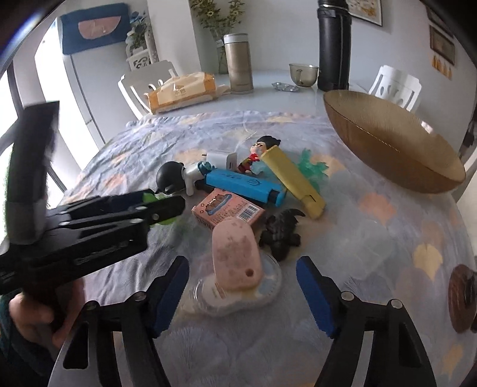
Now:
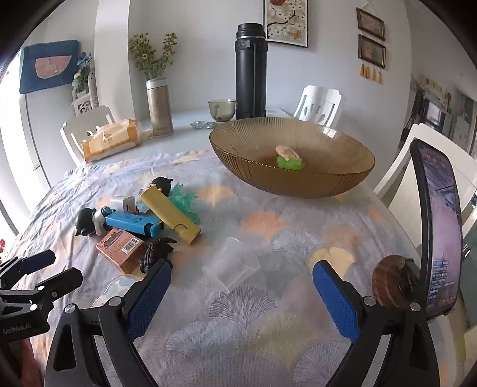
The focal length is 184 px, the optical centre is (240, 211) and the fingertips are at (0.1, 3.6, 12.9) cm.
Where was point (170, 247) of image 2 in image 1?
[295, 221]
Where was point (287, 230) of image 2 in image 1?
[397, 218]
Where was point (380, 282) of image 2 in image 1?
[455, 287]
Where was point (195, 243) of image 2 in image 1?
[321, 218]
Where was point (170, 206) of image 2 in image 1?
[296, 173]
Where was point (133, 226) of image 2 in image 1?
[250, 190]
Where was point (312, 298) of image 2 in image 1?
[415, 291]
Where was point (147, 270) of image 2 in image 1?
[277, 246]
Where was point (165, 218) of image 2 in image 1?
[292, 185]
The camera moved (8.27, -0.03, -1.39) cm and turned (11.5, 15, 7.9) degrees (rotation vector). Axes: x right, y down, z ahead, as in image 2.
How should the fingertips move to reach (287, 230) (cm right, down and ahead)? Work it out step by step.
Match in image 1: (397, 218)
Lens distortion: too large to triangulate
Depth: about 20.8 cm
Right of the camera: about 5.5 cm
Down from the camera: about 2.1 cm
From the fingertips = (right, down, depth) - fingertips = (5.5, 2.1, 20.8) - (0.1, 3.6, 12.9) = (5.4, -1.5, 7.9) cm
Between the fingers? no
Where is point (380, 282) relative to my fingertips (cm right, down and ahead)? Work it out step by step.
Match in image 1: (455, 287)
Lens distortion: too large to triangulate
Depth: about 13.6 cm
Right of the camera: about 14.3 cm
Down from the camera: about 7.2 cm
From the fingertips = (right, down, depth) - fingertips = (14.3, 7.2, 13.6) - (0.1, 3.6, 12.9) = (14.2, 3.6, 0.7) cm
Between the fingers? no
